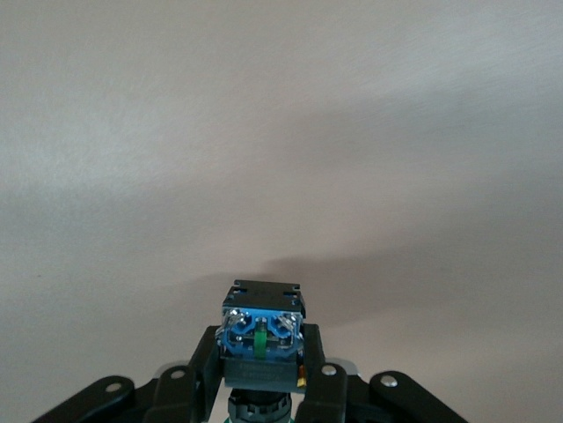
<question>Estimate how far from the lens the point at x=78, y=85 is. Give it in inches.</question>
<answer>6.5 inches</answer>
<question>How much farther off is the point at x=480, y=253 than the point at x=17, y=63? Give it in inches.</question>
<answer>1.1 inches</answer>
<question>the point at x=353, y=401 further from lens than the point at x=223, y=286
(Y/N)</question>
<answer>N</answer>
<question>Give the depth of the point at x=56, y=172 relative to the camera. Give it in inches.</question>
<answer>6.9 inches</answer>
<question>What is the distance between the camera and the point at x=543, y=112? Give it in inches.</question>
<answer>6.8 inches</answer>
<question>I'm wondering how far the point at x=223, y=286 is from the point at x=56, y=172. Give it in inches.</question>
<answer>4.1 inches</answer>
